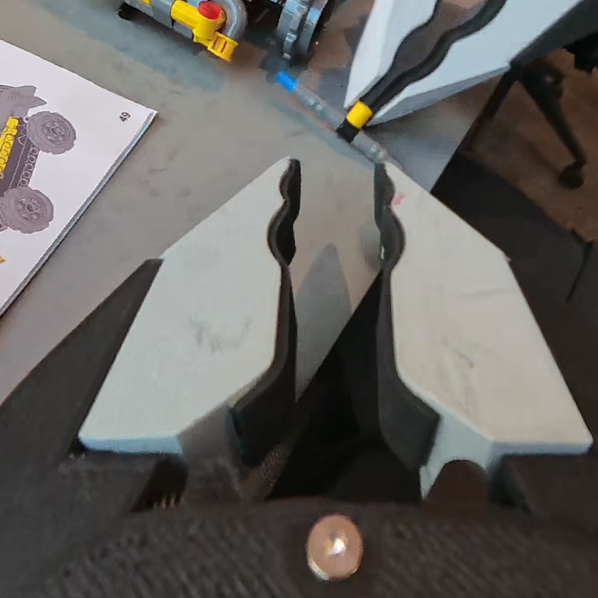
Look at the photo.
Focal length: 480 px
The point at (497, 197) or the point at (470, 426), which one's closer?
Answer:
point at (470, 426)
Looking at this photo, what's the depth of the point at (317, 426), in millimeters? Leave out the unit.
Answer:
152
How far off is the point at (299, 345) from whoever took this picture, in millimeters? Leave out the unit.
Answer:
157
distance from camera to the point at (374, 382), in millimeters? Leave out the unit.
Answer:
164
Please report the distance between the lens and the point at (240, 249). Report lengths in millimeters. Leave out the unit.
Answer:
98
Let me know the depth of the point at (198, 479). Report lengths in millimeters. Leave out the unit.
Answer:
65
